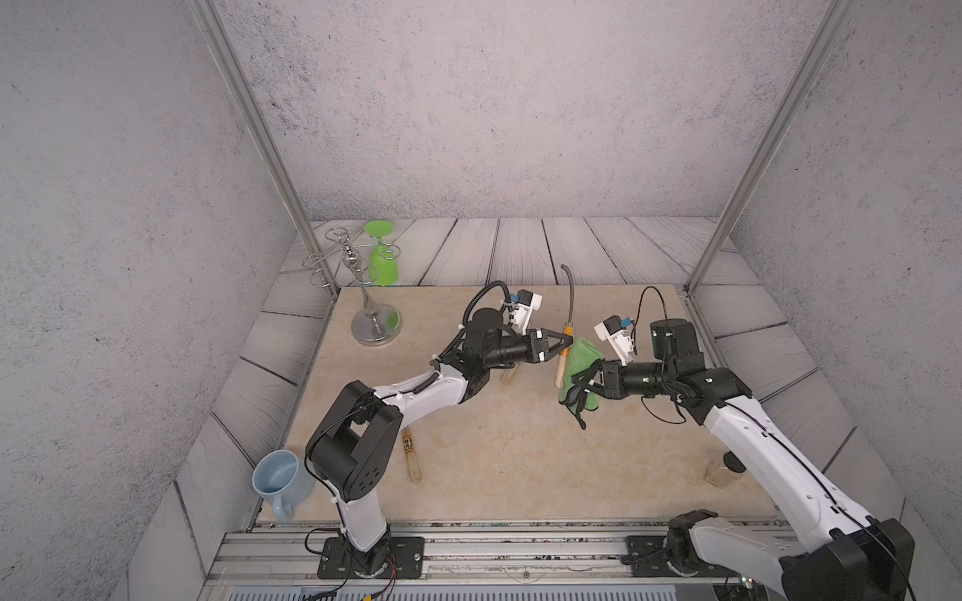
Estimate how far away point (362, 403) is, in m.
0.528
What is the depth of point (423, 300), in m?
1.210
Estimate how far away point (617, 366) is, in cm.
64.7
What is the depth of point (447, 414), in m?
0.950
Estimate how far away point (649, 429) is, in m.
0.926
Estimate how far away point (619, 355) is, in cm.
67.0
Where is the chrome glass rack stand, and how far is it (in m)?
(379, 325), 1.135 m
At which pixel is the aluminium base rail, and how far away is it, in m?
(583, 552), 0.762 m
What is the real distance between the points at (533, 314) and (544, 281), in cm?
53.4
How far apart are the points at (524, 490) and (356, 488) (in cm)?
46.5
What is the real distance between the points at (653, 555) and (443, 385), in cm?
53.5
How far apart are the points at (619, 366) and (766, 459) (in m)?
0.241
